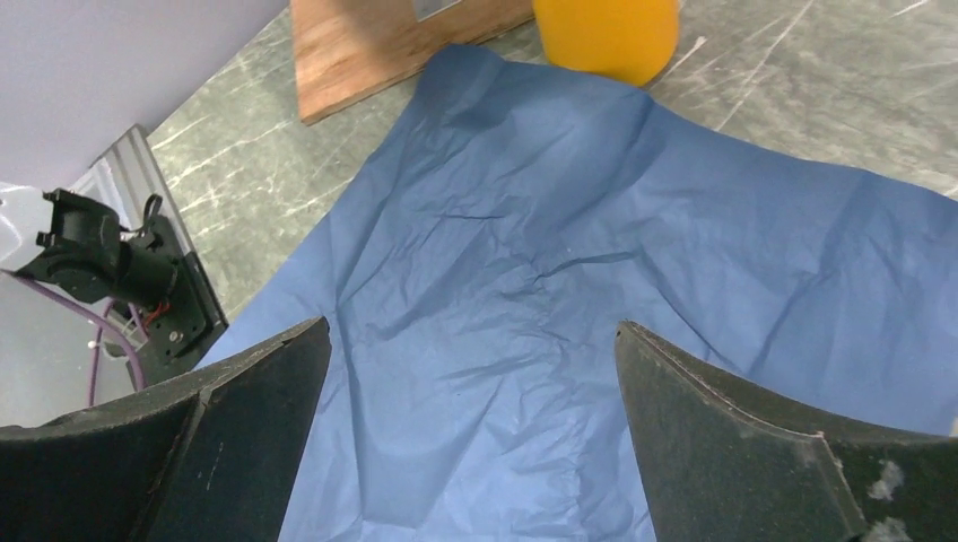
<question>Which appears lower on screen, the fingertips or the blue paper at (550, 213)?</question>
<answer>the fingertips</answer>
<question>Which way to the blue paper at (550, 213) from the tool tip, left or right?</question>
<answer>right</answer>
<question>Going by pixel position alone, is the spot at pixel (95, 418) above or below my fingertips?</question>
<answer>below</answer>
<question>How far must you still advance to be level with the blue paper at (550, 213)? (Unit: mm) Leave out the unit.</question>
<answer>225</answer>
